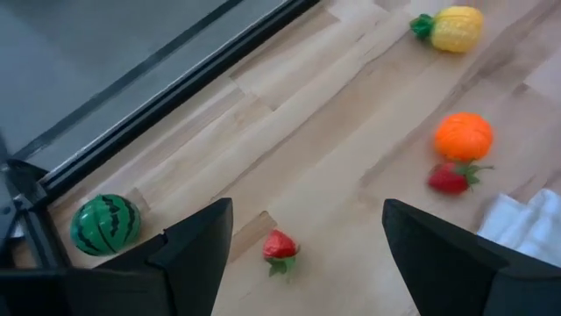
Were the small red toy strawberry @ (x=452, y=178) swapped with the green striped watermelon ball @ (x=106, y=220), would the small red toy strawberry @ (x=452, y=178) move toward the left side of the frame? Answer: yes
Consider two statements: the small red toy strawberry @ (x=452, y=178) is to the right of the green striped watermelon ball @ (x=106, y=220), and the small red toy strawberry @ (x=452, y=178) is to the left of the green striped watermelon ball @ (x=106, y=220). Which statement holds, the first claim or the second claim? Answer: the first claim
